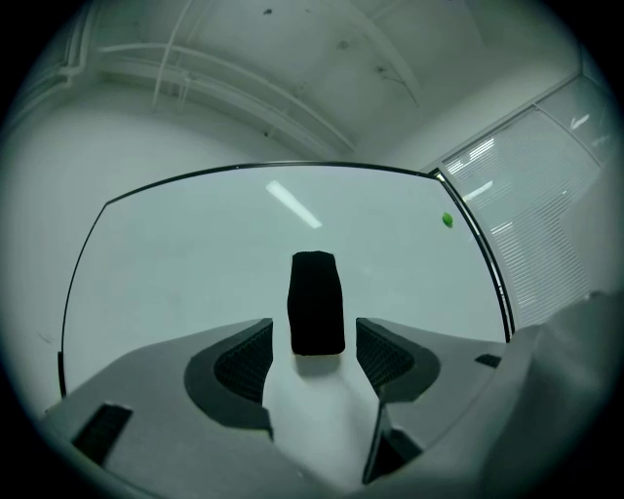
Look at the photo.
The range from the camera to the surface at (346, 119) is 1.573 m.
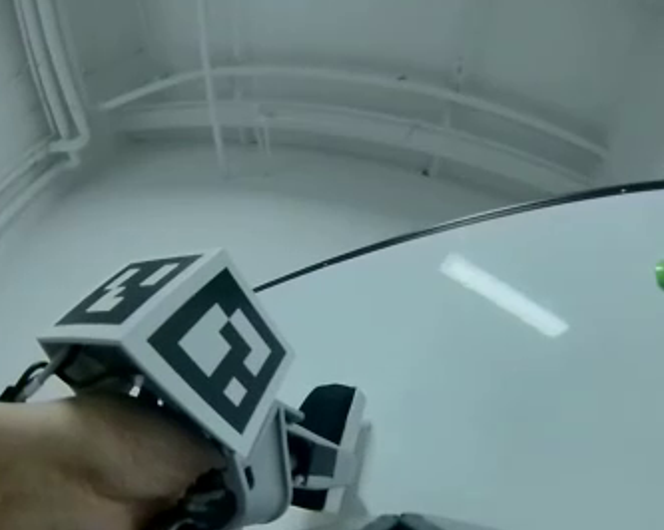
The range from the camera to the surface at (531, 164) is 1.725 m.
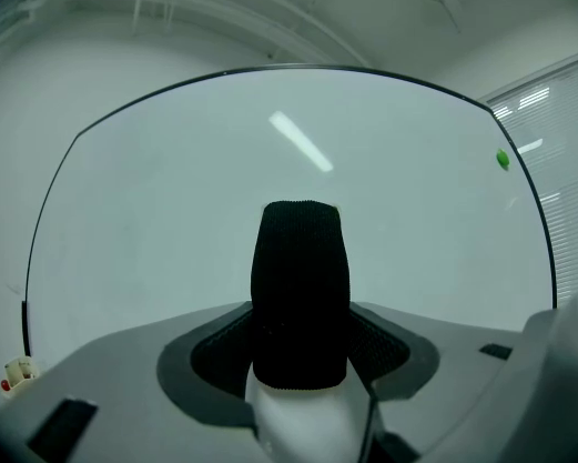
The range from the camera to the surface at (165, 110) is 0.195 m.
